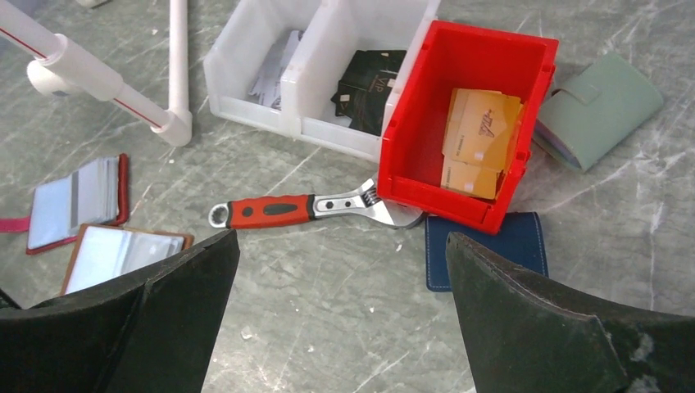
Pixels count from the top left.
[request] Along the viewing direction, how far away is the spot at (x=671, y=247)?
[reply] about 312 mm
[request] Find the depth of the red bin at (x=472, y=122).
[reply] about 384 mm
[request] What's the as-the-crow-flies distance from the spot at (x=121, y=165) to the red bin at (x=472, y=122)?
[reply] about 462 mm
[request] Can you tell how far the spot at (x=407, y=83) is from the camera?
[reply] about 337 mm
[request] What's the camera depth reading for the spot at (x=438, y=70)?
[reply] about 385 mm
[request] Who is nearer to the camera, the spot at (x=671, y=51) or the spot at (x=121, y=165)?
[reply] the spot at (x=671, y=51)
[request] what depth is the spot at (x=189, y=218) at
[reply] about 441 mm
